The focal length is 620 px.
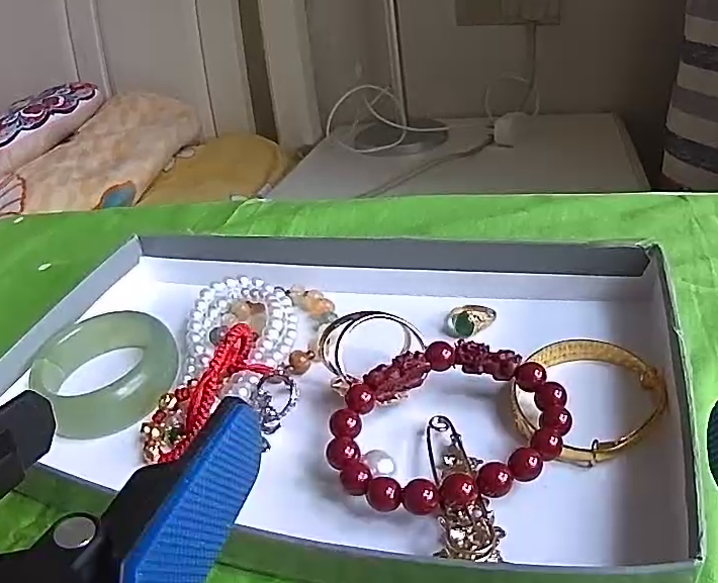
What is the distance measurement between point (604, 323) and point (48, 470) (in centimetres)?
23.8

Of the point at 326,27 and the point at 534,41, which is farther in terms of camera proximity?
the point at 326,27

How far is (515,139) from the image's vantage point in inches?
34.63

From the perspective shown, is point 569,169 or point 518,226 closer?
point 518,226

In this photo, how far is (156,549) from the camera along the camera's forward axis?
7.9cm

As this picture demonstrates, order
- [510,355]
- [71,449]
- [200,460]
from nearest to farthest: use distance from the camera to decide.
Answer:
1. [200,460]
2. [510,355]
3. [71,449]

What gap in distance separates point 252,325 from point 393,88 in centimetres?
76.0

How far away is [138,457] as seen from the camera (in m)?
0.24

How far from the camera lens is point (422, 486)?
0.19 m

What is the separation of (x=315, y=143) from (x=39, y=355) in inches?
34.06

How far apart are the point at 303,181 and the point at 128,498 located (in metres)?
0.83

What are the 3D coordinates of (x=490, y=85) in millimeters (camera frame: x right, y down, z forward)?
(218, -351, 1001)

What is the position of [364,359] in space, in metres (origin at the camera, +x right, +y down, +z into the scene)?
(0.002, 0.030, 0.276)

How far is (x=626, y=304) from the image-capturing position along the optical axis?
0.882 ft

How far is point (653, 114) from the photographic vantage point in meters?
0.94

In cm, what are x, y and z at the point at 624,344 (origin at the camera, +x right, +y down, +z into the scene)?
(11.2, 2.4, 24.9)

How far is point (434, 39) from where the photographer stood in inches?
38.81

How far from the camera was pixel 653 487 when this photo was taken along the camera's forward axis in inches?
7.22

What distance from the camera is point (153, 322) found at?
0.29 metres

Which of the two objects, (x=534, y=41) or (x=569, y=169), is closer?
(x=569, y=169)

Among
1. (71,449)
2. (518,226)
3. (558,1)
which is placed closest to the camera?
(71,449)

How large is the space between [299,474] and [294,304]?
4.17 inches

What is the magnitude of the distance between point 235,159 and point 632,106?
2.217ft
